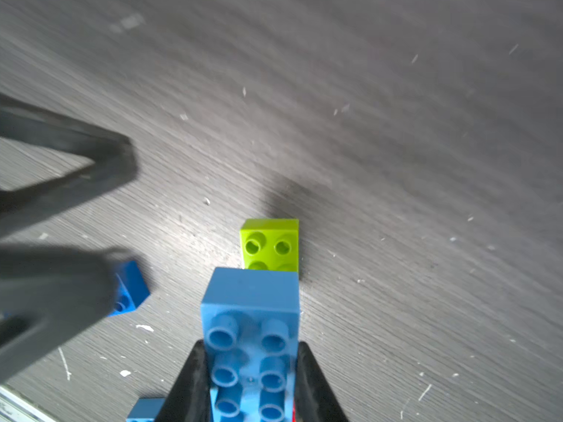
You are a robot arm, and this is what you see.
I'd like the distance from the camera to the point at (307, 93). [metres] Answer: 0.147m
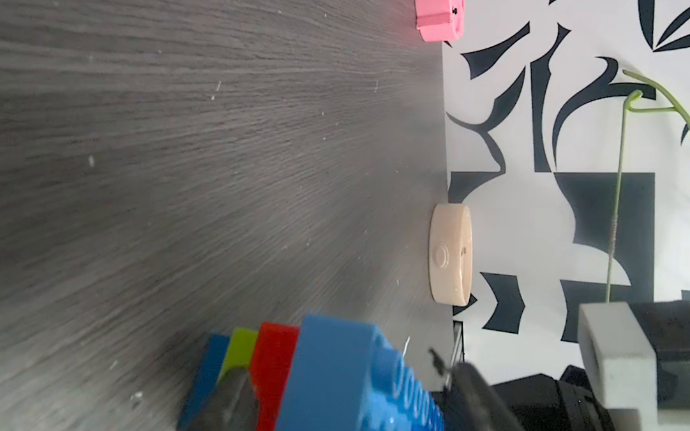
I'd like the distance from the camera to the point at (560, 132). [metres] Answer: 0.652m
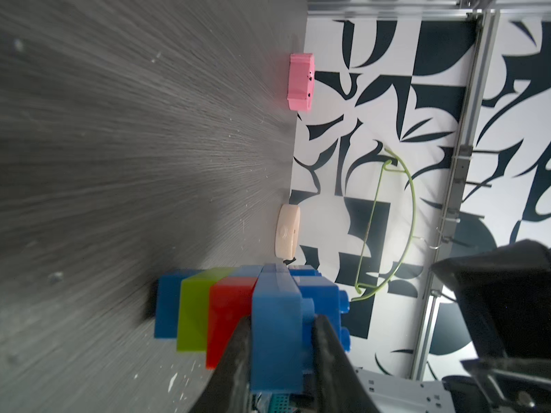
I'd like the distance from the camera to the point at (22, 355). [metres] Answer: 0.079m
